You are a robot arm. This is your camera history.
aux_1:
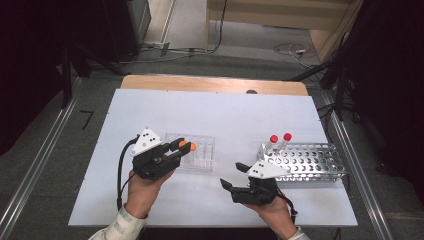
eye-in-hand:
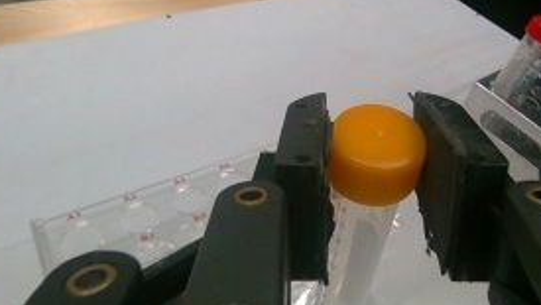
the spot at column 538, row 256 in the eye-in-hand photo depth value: 58 mm
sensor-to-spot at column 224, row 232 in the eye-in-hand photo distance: 67 mm
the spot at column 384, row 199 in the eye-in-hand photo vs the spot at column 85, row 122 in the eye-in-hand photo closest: The spot at column 384, row 199 in the eye-in-hand photo
